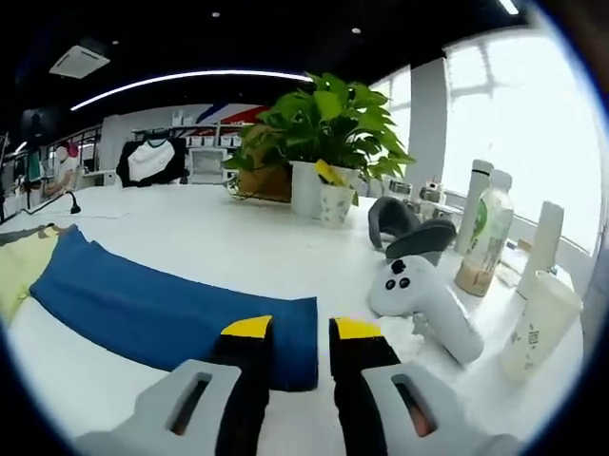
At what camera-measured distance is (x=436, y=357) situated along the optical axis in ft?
0.34

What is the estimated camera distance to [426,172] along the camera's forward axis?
1.88 m

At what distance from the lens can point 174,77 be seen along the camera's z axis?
2.38 metres

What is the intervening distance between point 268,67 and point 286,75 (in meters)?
0.40

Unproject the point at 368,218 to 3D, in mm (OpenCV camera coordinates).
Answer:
(118, -16, 346)

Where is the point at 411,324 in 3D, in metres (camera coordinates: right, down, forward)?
(0.081, 0.073, 0.121)

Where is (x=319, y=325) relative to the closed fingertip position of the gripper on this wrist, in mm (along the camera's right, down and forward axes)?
(2, 23, 18)

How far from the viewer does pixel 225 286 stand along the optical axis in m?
0.18

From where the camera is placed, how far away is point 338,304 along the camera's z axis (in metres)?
0.18

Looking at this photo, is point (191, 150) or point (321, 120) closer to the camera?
point (321, 120)

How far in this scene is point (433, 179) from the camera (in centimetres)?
177.8

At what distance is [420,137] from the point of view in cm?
191.9

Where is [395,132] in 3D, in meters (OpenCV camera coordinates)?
(1.342, -1.372, 2.455)

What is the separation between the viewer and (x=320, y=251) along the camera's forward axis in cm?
29.4

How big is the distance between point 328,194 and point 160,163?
3.158ft

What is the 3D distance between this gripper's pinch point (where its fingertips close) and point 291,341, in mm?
31

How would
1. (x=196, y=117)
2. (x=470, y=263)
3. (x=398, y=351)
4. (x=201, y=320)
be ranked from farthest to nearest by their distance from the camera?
(x=196, y=117), (x=470, y=263), (x=201, y=320), (x=398, y=351)

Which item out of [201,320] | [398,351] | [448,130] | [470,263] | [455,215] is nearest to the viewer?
[398,351]

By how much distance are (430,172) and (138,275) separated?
93.65 inches

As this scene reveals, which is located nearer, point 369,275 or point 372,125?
point 369,275

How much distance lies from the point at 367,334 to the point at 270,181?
23.39 inches

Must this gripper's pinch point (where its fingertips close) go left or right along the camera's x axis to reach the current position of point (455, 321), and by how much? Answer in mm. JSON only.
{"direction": "right", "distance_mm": 101}

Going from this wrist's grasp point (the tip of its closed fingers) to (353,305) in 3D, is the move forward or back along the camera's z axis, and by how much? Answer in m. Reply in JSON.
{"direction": "forward", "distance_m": 0.048}

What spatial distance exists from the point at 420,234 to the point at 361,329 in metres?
0.18

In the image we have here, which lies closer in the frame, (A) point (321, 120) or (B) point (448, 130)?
(A) point (321, 120)

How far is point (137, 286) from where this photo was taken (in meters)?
0.14

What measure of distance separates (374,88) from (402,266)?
155.94 inches
